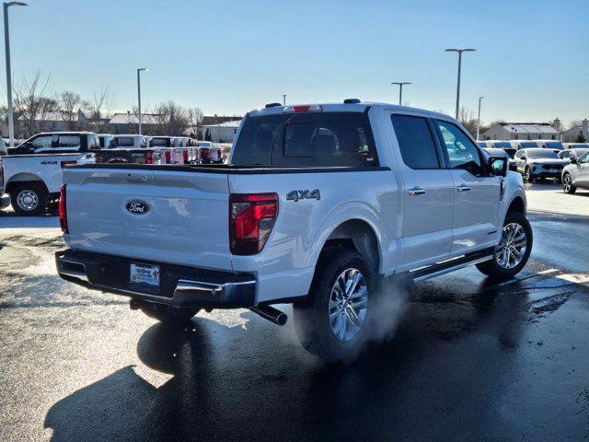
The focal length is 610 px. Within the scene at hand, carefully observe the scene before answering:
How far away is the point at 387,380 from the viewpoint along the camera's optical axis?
441 cm

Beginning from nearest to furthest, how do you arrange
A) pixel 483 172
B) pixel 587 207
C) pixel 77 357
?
pixel 77 357 → pixel 483 172 → pixel 587 207

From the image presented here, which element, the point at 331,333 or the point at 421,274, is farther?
the point at 421,274

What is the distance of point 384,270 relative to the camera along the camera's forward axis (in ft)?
17.3

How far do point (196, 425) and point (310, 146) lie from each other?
2947 mm

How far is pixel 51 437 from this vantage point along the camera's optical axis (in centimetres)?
353

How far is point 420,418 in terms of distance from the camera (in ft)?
12.5

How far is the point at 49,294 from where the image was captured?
267 inches

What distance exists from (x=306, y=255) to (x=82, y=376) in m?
1.87

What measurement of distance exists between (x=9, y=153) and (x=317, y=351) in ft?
59.3

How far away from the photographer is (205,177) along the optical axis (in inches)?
157

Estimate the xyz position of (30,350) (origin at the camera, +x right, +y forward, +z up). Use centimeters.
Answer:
(-214, 495, -105)

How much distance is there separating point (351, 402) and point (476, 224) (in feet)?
10.8

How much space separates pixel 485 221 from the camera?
271 inches

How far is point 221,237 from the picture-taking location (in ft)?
13.1

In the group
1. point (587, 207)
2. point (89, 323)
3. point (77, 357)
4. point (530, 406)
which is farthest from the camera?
point (587, 207)

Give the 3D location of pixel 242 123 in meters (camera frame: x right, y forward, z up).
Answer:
(-0.53, 6.26, 1.00)

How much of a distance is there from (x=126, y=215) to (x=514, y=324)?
3.75 meters

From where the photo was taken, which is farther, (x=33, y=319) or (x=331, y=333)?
(x=33, y=319)

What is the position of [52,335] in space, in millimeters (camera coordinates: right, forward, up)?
(-2112, 5332, -1002)

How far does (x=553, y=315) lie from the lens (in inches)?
242

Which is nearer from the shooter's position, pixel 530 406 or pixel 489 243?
pixel 530 406

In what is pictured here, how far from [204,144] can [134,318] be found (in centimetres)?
3241
